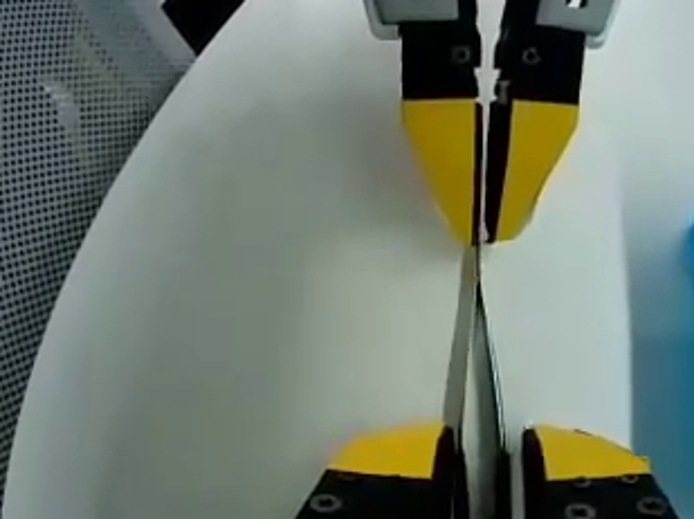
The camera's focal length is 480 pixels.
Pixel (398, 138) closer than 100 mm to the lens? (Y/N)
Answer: N
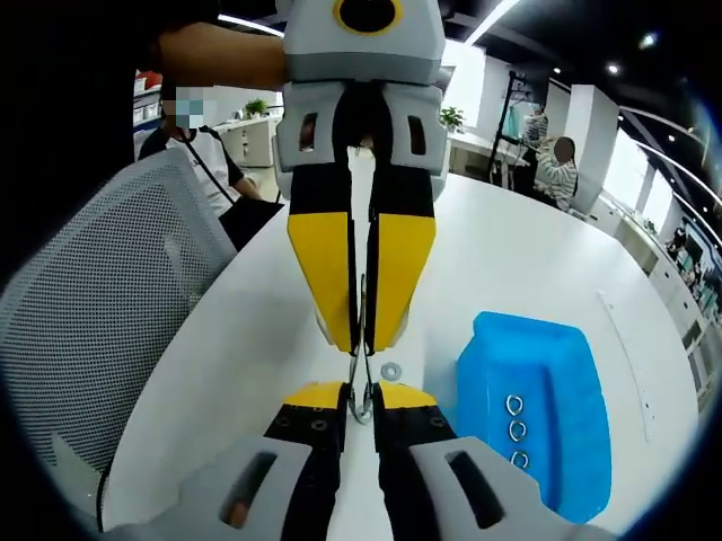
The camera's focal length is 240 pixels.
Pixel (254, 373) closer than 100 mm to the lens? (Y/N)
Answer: N
